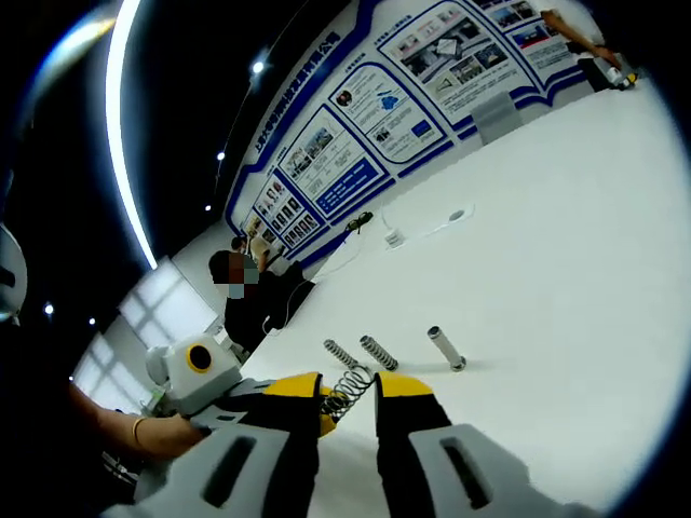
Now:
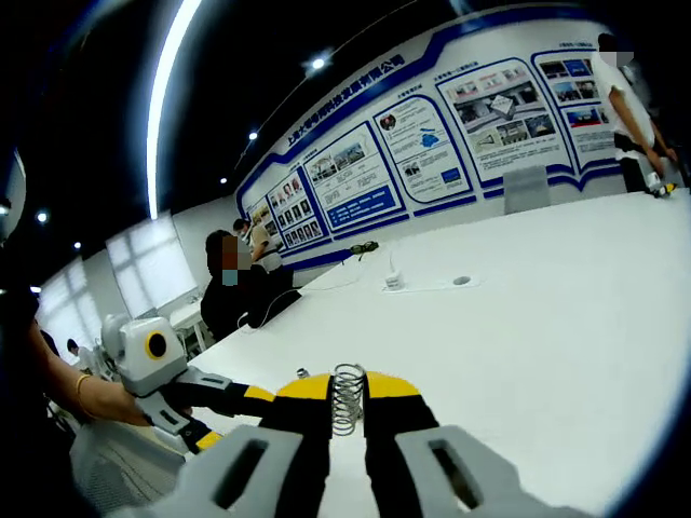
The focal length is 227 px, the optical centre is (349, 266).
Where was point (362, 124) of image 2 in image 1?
[320, 109]
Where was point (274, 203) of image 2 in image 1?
[263, 211]
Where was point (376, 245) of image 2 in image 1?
[370, 215]
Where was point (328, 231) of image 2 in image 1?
[323, 219]
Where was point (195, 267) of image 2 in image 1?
[210, 297]
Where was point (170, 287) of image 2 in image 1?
[193, 326]
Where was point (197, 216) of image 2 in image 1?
[194, 250]
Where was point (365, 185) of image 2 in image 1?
[343, 164]
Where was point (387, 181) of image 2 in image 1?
[362, 154]
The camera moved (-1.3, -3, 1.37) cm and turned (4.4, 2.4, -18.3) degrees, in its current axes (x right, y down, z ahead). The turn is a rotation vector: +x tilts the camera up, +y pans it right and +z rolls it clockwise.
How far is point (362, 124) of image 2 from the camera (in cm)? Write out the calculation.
Match in image 1: (320, 109)
Lens distortion: too large to triangulate
Depth ~ 213.6 cm
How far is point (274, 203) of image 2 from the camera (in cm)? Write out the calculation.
Match in image 1: (263, 211)
Lens distortion: too large to triangulate
Depth ~ 364.8 cm
